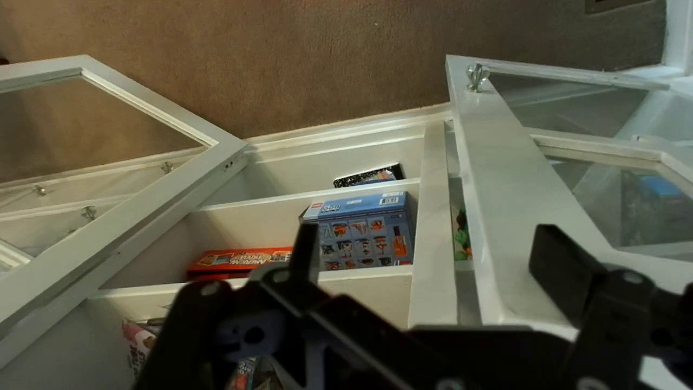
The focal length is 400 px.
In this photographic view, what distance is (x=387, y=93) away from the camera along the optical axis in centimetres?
107.4

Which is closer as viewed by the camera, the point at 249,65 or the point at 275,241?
the point at 275,241

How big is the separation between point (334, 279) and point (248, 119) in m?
0.81

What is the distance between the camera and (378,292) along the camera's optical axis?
495 mm

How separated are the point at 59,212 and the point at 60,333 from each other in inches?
18.67

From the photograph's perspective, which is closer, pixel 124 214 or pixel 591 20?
pixel 124 214

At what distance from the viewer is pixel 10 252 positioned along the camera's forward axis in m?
0.55

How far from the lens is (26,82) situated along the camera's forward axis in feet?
2.92

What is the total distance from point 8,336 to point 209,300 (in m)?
0.56

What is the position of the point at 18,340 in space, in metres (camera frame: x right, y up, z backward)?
(-0.418, -0.182, -0.502)

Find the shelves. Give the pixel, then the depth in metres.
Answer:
(254,227), 0.846 metres

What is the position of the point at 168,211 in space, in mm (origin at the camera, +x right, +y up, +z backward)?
(-358, -29, -784)

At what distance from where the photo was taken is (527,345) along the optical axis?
9.1cm

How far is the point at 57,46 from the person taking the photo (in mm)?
1204

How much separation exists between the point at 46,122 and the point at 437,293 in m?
1.49

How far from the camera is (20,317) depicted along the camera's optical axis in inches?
19.84

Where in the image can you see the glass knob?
(478, 77)

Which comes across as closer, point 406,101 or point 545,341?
point 545,341

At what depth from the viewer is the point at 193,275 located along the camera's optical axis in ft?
2.73
